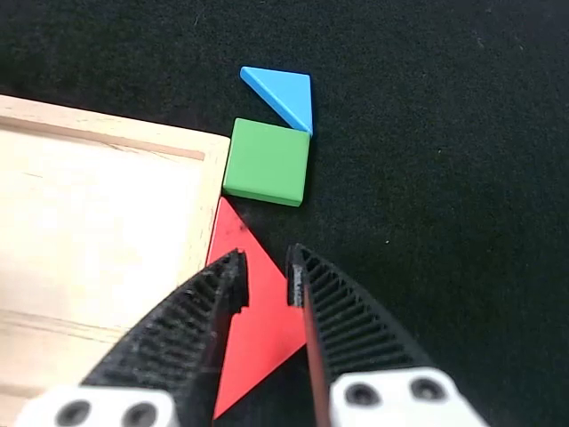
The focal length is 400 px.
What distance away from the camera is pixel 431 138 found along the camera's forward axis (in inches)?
8.14

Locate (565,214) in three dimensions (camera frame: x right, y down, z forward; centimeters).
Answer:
(14.3, 0.4, 20.2)

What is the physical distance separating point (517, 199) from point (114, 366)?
0.642 ft

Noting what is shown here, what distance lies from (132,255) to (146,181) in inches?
1.29

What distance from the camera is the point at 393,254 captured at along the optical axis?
0.594ft

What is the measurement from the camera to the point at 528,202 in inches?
7.93

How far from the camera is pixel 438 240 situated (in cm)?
18.7

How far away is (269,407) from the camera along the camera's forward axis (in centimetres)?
15.2

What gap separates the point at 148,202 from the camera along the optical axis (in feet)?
0.566

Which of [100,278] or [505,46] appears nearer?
[100,278]

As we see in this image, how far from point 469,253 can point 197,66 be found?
158mm

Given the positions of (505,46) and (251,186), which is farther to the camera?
(505,46)

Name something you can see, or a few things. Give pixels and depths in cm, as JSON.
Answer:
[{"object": "tray", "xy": [116, 132], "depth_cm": 17.6}, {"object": "blue triangle", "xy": [286, 93], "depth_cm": 19.3}, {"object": "red triangle", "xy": [268, 334], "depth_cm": 15.8}, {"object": "green square", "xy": [268, 163], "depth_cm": 17.9}]

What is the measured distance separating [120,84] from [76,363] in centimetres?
12.3

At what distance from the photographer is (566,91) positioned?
0.232 metres

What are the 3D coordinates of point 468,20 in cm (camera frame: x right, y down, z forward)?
(11.2, -11.1, 24.1)

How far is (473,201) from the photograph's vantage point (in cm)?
19.7

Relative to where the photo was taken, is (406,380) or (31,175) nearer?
(406,380)
